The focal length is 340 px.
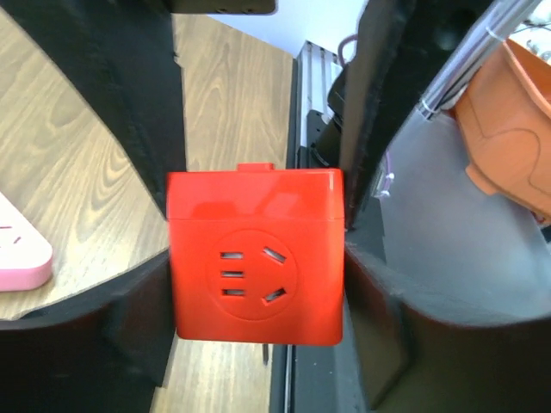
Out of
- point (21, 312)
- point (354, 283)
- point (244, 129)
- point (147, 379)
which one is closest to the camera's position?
point (147, 379)

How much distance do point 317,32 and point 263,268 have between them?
0.656 meters

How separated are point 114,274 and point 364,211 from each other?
1.028ft

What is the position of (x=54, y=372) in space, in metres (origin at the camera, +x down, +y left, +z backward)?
(0.030, 0.041, -0.061)

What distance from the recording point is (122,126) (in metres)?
0.095

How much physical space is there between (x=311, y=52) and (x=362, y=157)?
0.645 metres

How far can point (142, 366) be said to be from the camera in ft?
0.321

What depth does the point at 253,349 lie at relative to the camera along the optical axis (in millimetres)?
298

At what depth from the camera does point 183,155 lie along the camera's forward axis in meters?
0.132

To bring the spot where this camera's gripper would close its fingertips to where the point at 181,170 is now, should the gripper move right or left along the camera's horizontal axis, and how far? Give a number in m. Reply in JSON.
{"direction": "left", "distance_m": 0.031}

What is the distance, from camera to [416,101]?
0.084 metres

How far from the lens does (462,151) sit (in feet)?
2.307

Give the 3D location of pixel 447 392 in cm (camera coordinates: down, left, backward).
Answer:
(3.4, -3.2, -6.3)

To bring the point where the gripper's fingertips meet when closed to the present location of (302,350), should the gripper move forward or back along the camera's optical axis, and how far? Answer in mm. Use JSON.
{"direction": "forward", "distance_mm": 162}

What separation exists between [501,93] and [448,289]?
412mm

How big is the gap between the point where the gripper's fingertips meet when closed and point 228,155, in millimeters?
289

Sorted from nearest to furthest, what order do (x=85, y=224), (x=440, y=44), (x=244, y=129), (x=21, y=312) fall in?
(x=440, y=44) → (x=21, y=312) → (x=85, y=224) → (x=244, y=129)

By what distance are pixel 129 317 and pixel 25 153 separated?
0.309 meters

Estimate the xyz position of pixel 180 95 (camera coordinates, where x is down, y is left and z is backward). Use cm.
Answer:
(-4.4, 3.7, -12.8)

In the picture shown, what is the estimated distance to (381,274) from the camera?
0.337 ft

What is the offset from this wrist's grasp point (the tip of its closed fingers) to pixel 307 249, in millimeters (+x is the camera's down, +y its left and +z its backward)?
(-4, -16, 39)

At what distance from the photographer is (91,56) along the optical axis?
7.8 centimetres

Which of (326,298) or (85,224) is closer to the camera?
(326,298)

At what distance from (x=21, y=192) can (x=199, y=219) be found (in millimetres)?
268

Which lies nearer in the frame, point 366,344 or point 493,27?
point 366,344

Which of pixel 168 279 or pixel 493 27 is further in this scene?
pixel 493 27

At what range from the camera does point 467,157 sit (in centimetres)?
69.6
